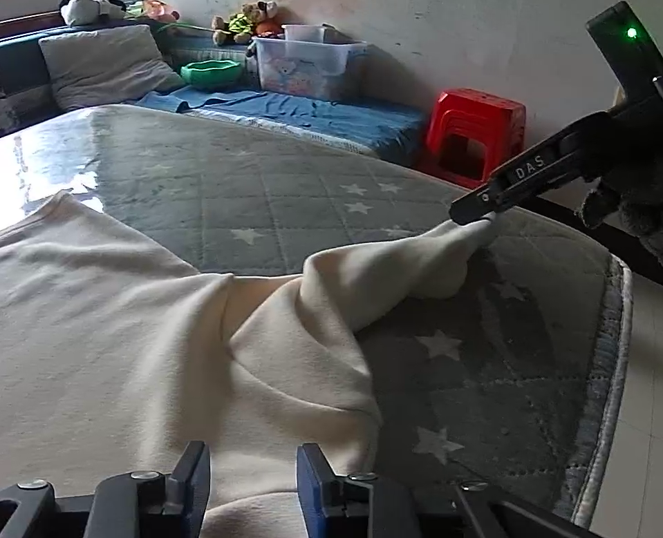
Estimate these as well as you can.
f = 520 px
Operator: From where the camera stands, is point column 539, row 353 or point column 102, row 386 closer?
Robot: Point column 102, row 386, it seems.
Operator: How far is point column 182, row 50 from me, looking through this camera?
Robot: 2369 millimeters, roughly.
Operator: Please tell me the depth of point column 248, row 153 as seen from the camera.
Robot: Roughly 511 millimeters from the viewpoint.
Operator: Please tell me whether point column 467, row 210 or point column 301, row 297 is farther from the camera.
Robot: That would be point column 467, row 210.
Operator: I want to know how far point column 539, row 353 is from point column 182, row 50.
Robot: My estimate is 2544 millimeters.
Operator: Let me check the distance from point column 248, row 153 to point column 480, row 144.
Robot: Estimated: 1429 millimeters.
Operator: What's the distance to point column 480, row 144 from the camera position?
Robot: It's 1753 millimeters away.
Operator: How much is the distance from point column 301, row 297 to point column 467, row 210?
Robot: Looks like 145 millimeters.
